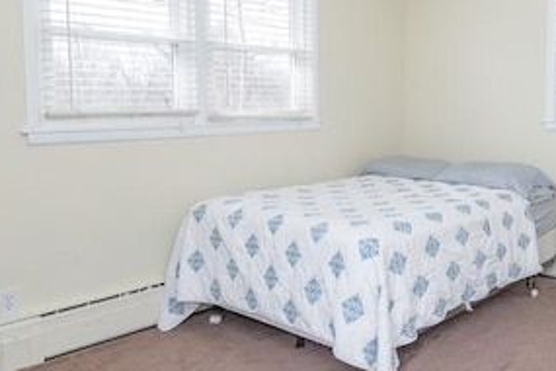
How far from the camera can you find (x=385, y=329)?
2482mm

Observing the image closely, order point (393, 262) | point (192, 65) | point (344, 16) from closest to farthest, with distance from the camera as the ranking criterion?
point (393, 262) < point (192, 65) < point (344, 16)

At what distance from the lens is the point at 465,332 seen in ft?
10.3

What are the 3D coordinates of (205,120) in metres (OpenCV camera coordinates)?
(-0.40, -0.40, 3.77)

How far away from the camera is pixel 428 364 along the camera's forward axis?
9.29 feet

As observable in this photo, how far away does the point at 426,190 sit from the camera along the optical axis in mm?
3644

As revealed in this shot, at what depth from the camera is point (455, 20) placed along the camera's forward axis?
4402mm

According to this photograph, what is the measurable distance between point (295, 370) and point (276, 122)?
1.74m

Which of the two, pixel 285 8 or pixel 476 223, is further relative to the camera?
pixel 285 8

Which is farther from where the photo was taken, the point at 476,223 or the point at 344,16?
the point at 344,16

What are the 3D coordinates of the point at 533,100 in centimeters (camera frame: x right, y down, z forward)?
(181, -60, 397)

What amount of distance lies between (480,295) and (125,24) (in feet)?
7.87

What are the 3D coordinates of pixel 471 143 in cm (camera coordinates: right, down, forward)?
(149, -32, 441)

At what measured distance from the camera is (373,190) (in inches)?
146

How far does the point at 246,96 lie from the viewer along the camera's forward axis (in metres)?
3.95

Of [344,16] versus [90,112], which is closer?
[90,112]

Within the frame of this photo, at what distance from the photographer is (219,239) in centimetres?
330

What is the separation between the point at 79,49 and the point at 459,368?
2.45 m

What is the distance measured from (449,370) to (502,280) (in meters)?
0.76

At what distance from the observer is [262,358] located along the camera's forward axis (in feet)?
10.0

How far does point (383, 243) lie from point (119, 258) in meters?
1.58

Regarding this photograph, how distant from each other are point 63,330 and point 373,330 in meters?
1.60

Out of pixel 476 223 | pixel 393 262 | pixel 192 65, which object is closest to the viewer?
pixel 393 262
